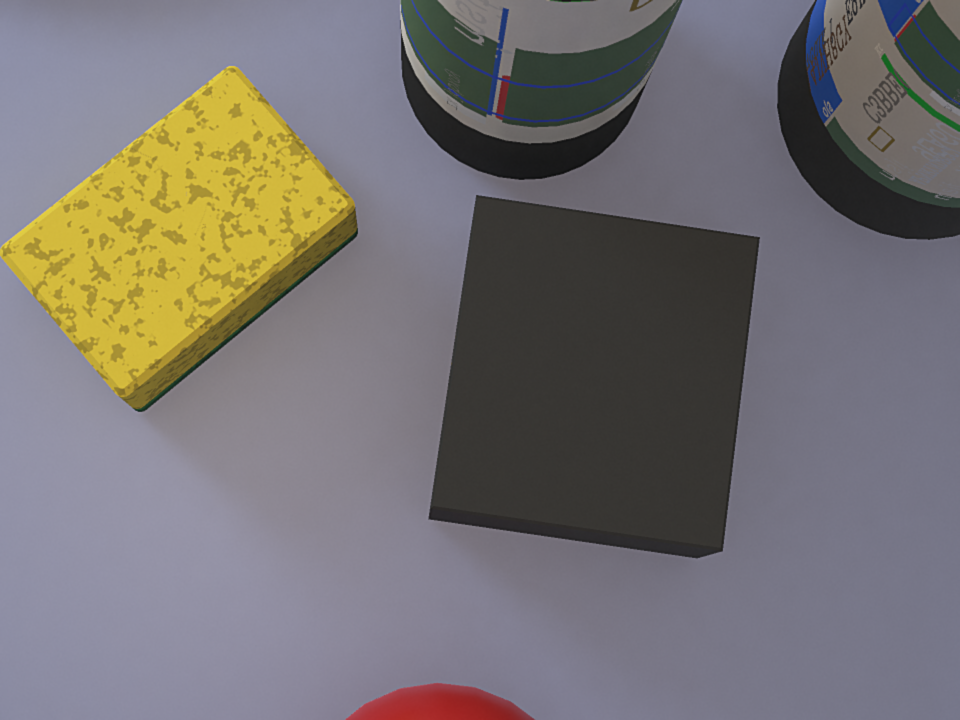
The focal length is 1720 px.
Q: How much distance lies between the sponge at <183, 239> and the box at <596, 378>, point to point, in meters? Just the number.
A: 0.123
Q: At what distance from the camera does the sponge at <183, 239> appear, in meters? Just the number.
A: 0.487
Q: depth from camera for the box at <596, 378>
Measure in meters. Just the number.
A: 0.477
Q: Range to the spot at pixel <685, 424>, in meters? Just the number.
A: 0.476
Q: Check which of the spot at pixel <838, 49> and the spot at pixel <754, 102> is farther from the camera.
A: spot at pixel <754, 102>
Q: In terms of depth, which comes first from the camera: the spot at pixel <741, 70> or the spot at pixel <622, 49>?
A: spot at pixel <622, 49>
